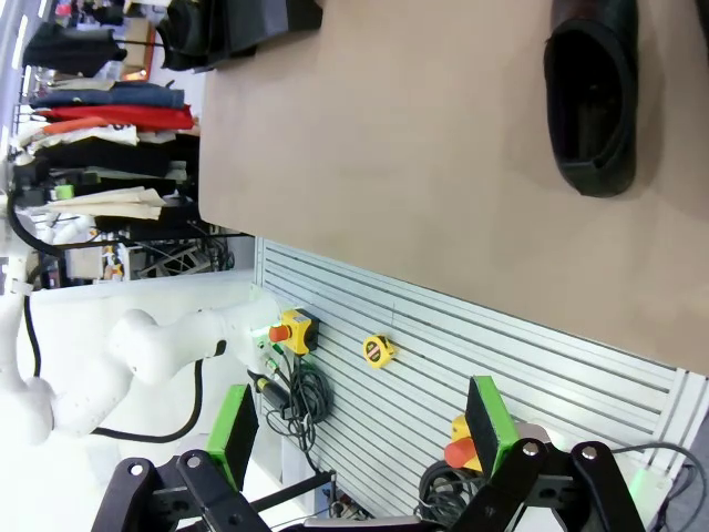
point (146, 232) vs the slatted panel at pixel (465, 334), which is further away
Point (146, 232).
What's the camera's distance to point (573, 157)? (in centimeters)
26.6 centimeters.
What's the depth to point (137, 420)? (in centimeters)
158.1 centimeters.
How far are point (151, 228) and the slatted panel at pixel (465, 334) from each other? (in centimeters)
252.1 centimeters.
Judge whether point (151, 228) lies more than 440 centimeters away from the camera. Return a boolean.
False
